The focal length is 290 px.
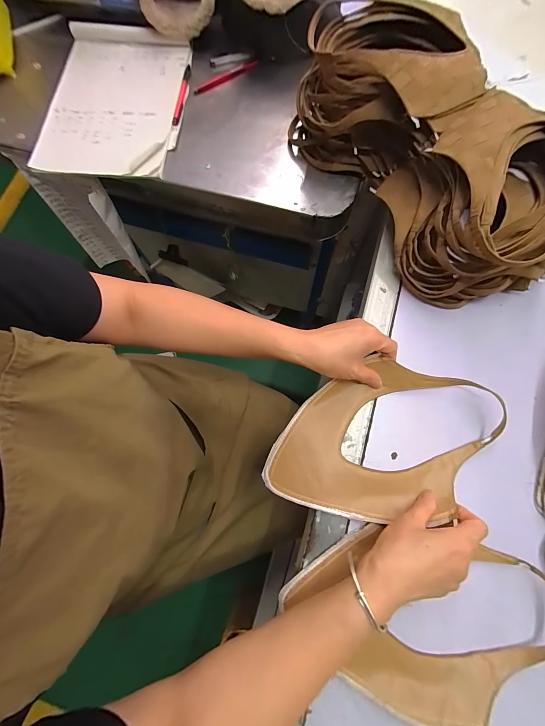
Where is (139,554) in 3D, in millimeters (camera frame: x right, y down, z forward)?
(-131, 189, 290)

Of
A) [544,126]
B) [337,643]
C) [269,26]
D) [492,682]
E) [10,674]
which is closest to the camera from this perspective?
[10,674]

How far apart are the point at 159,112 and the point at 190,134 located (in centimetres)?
5.5

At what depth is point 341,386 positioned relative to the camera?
0.373 meters

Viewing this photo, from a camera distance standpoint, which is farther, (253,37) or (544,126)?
(253,37)

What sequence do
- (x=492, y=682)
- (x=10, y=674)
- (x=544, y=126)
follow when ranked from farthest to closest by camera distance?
(x=544, y=126) > (x=492, y=682) > (x=10, y=674)

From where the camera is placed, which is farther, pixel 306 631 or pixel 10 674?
pixel 306 631

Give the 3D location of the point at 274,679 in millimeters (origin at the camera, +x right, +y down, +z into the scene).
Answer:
(1, 259, 241)

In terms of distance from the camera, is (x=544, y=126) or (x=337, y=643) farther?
(x=544, y=126)

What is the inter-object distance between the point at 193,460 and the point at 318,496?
0.591ft

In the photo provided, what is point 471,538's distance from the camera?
280 millimetres

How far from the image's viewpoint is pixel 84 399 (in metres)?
0.249

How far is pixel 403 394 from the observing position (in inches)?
14.87

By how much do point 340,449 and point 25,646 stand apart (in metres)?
0.303

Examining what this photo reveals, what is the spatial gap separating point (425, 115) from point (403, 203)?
0.294 ft

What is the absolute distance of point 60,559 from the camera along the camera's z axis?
0.206 metres

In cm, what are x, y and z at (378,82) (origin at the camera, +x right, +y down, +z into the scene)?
(12.4, -32.7, 34.0)

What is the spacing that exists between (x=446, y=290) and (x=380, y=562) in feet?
1.062

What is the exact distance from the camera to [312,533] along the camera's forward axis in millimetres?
342

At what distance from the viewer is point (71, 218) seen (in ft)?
2.116

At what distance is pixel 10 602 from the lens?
17.5 cm

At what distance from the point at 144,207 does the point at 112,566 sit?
704 mm

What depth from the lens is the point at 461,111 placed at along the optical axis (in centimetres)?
33.7
